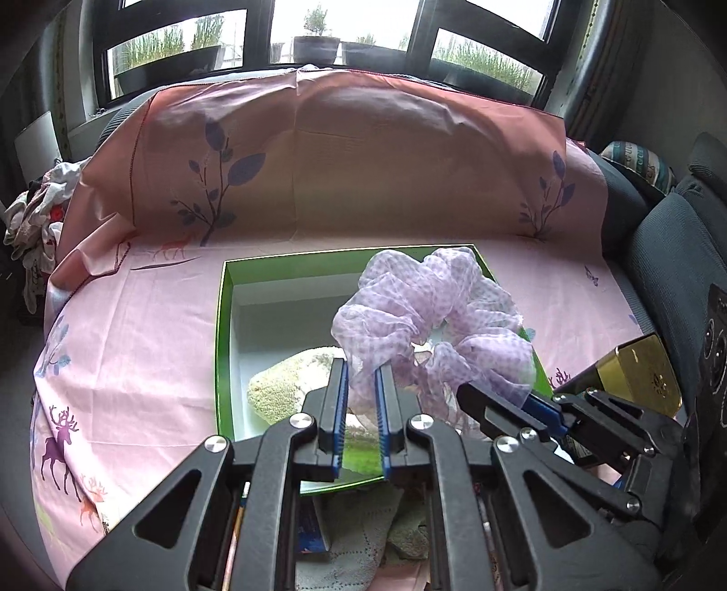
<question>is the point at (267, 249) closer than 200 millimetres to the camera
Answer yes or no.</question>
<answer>No</answer>
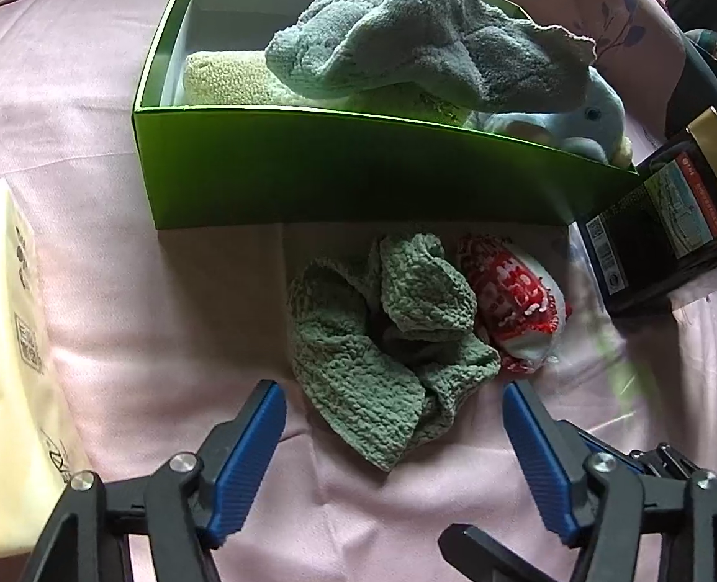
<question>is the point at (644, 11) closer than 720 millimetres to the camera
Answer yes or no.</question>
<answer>Yes</answer>
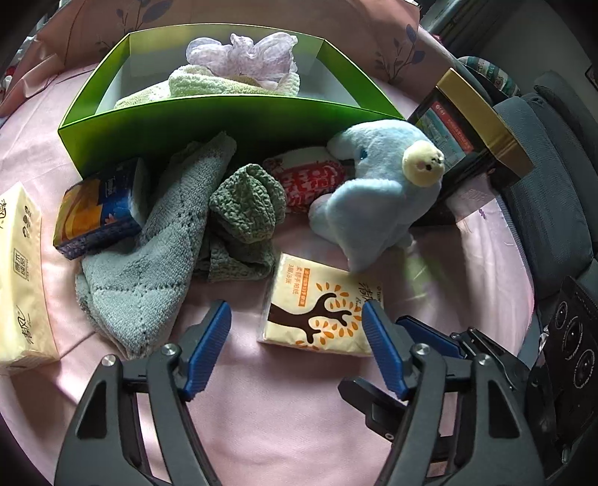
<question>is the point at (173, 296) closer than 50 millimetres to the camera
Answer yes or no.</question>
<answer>No</answer>
